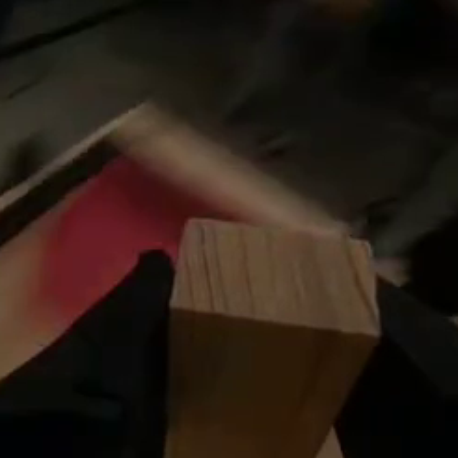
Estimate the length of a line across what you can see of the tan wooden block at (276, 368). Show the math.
Physical size ≈ 2.6 cm
Endpoints: (169, 363), (359, 373)
Size in pixels = √((359 - 169)² + (373 - 363)²) = 190 px
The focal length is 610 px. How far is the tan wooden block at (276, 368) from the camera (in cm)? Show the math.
Distance = focal length · physical size / size in pixels = 610 · 2.6 / 190 = 8.3 cm
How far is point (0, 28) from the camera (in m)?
2.438
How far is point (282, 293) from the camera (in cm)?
7.9
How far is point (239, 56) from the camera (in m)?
3.450
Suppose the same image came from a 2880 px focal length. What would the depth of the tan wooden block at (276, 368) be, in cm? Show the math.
Distance = focal length · physical size / size in pixels = 2880 · 2.6 / 190 = 39.4 cm
